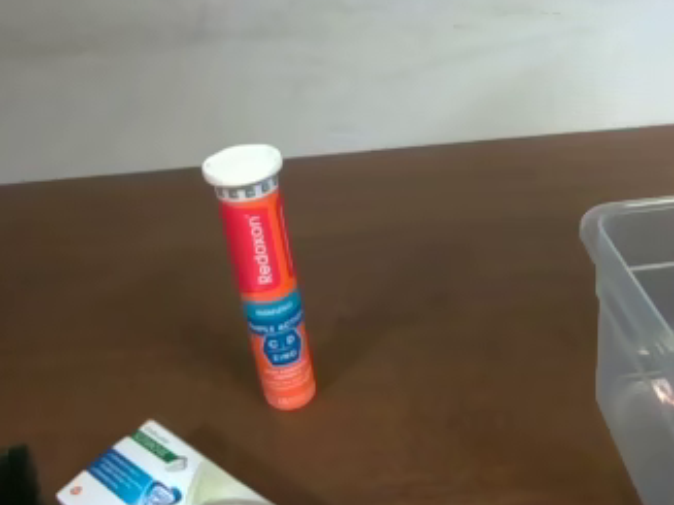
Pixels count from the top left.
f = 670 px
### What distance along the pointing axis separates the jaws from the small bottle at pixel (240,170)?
Looks like 19.1cm.

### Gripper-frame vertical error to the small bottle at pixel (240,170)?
It's 2.4cm down in the gripper's frame.

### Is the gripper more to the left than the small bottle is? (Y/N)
N

